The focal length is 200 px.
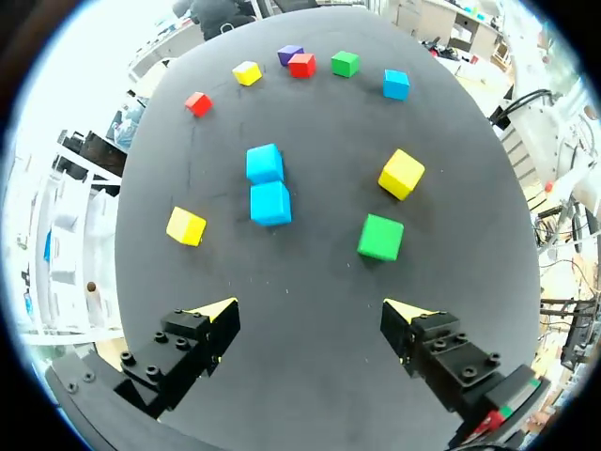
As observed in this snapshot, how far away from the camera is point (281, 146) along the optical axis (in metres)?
0.210

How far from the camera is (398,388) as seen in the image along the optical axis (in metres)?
0.140

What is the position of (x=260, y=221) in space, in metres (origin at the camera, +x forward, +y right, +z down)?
(0.174, -0.044, -0.008)

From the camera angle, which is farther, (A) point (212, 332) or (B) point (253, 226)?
(B) point (253, 226)

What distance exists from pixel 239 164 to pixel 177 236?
0.108 metres

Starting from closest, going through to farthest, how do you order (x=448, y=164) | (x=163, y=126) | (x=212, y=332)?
1. (x=212, y=332)
2. (x=448, y=164)
3. (x=163, y=126)

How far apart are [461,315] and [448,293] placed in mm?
33

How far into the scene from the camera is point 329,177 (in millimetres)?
194

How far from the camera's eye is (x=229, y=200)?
206mm

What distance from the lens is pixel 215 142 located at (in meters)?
0.228

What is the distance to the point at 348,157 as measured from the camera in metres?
0.196

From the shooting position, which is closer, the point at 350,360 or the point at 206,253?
the point at 350,360

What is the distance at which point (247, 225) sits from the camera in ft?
0.644

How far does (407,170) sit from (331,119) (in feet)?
0.370

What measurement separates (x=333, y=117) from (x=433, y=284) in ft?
0.699

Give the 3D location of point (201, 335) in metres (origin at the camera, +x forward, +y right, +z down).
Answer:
(0.061, -0.043, 0.042)

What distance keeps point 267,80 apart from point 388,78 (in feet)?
0.603

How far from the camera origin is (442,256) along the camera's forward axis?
0.533ft

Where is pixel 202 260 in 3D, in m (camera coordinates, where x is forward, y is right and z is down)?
(0.196, -0.120, 0.035)

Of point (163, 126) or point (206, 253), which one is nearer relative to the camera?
point (206, 253)

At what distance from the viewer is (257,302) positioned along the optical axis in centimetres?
17.9

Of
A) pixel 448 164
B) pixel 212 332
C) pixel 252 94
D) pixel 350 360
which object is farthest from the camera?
pixel 252 94

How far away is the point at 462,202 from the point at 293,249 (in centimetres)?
19.0
